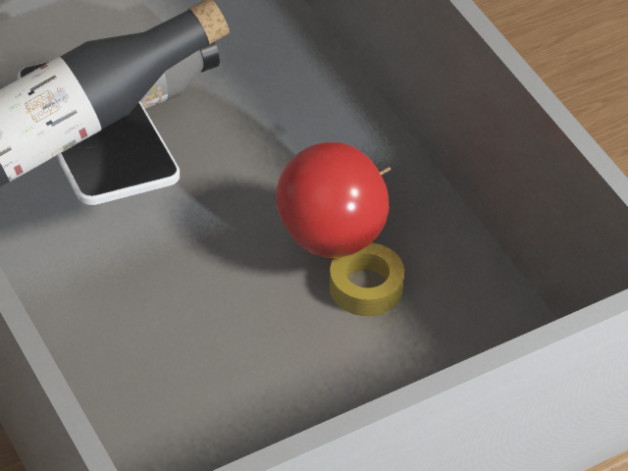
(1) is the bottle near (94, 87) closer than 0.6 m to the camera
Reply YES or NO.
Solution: NO
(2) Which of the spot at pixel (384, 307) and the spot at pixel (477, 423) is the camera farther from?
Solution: The spot at pixel (384, 307)
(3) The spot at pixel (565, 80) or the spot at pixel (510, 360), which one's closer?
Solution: The spot at pixel (510, 360)
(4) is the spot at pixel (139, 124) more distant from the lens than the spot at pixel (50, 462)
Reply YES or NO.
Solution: YES
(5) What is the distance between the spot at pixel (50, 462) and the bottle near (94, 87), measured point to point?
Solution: 0.29 m
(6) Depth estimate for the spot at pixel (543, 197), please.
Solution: 1.34 m
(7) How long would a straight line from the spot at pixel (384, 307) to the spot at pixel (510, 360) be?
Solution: 0.24 m
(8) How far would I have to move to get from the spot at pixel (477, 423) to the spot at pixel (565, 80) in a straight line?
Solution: 0.45 m
